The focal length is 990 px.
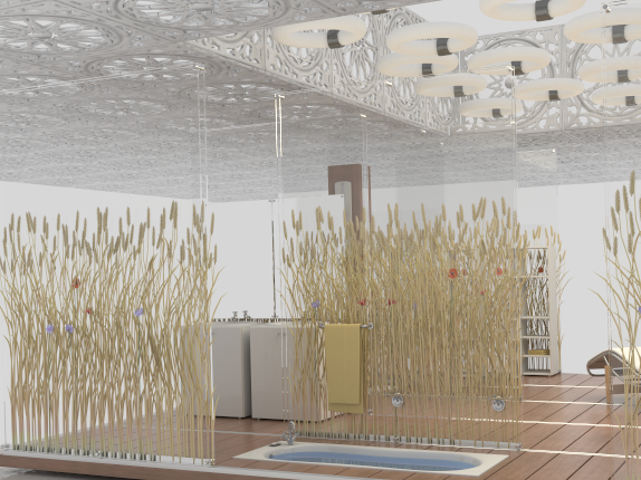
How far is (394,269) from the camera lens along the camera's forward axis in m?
7.11

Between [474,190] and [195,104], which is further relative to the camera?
[474,190]

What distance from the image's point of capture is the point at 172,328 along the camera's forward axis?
21.1ft

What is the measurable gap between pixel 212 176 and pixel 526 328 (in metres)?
4.49

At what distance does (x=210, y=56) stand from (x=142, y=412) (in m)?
2.54

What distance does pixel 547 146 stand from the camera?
42.5 ft

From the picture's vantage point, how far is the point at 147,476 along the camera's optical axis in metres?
6.52

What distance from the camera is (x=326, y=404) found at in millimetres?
7316

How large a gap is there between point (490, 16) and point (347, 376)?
2736 millimetres

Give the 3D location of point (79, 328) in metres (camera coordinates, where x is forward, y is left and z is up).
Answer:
(6.76, 1.66, -0.61)

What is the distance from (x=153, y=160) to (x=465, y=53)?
6.59m

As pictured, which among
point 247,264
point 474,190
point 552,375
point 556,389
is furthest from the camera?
point 552,375

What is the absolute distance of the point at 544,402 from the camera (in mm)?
9115

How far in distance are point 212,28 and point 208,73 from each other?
1.37 meters

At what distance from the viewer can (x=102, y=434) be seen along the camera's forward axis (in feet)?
21.9

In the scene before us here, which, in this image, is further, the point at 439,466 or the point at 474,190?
the point at 474,190

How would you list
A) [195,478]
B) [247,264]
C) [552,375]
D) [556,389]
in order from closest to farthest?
[195,478] < [247,264] < [556,389] < [552,375]

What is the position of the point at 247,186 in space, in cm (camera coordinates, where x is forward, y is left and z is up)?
(909, 67, 48)

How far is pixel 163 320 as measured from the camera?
254 inches

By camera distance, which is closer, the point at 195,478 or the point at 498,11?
the point at 195,478

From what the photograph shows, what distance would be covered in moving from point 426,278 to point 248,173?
2654 mm

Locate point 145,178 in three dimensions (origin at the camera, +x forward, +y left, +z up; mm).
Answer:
(6545, 1159, 410)

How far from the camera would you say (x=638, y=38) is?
522cm
